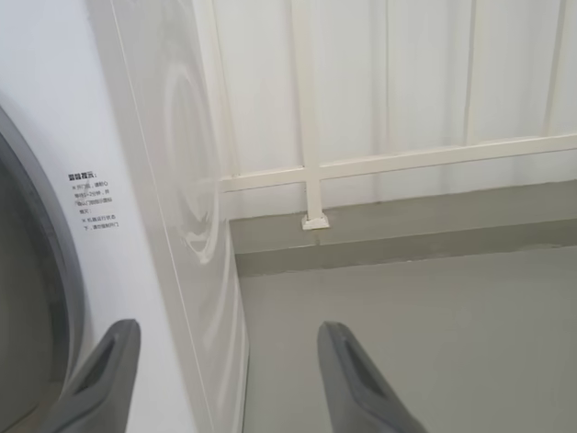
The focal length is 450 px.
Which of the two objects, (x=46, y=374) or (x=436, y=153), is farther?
(x=436, y=153)

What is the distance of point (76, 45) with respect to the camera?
0.312 metres

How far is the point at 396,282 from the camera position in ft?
3.985

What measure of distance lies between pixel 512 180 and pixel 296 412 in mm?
1069

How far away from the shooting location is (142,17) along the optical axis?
432 mm

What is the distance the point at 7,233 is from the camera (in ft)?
1.070

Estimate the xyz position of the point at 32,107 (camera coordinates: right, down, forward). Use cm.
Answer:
(-18.8, -8.2, 32.4)

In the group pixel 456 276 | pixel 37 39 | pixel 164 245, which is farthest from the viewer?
pixel 456 276

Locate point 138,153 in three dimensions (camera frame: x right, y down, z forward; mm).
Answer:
(-123, -52, 369)

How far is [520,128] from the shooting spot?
4.722 ft

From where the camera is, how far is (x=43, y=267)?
337 millimetres

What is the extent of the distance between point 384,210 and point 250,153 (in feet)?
1.475

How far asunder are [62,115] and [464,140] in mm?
1289

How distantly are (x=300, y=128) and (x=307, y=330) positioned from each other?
2.023 ft

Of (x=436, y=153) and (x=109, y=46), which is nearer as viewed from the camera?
(x=109, y=46)

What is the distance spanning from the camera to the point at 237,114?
1.431 metres

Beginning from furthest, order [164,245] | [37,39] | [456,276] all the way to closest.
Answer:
[456,276]
[164,245]
[37,39]

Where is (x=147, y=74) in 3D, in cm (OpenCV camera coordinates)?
(-12.9, -12.9, 42.3)

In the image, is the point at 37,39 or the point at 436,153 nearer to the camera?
the point at 37,39

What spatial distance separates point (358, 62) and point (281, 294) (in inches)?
27.33

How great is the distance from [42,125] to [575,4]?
1421 mm

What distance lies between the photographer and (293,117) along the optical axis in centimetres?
143.3

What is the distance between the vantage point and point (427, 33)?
4.506 feet
